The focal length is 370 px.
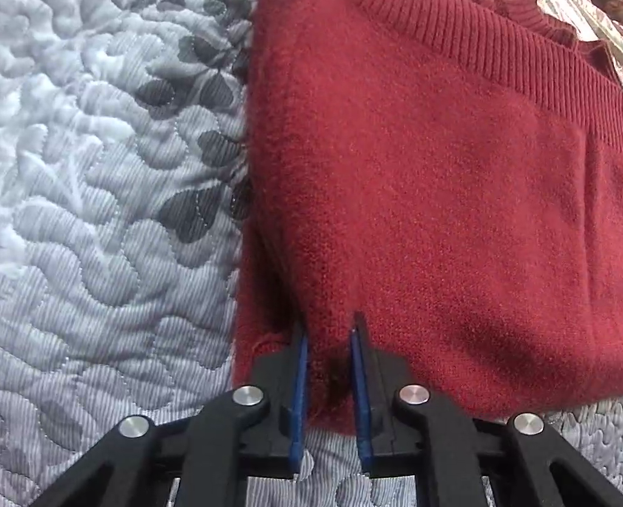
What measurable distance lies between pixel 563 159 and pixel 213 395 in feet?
0.848

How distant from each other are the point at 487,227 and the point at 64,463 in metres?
0.230

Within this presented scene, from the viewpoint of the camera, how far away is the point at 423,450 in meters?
0.066

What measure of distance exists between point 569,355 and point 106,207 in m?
0.250

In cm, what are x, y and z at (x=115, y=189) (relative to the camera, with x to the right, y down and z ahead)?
(-8.7, -2.7, 14.6)

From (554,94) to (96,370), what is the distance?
33.2cm

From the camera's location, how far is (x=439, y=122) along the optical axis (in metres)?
0.190

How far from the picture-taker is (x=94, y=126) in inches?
5.74

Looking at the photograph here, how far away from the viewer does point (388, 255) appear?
16.1 cm

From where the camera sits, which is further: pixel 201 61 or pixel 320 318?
pixel 201 61

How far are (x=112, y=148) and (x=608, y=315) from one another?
31.9 centimetres

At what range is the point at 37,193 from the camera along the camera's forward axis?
5.10 inches

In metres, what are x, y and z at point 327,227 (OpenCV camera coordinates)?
(0.006, -0.010, 0.149)

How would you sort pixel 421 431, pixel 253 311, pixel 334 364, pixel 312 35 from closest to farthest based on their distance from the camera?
pixel 421 431 < pixel 334 364 < pixel 253 311 < pixel 312 35

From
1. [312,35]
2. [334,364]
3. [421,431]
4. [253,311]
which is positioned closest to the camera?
[421,431]

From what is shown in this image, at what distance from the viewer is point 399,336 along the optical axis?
0.156m

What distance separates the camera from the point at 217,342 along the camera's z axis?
0.157 m

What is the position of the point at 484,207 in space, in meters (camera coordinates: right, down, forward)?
(0.093, -0.024, 0.184)

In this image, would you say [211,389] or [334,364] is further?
[211,389]

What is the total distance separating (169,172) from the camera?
6.28 inches

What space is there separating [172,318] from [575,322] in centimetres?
22.1

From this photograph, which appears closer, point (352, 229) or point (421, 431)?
point (421, 431)

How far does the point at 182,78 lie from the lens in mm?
167
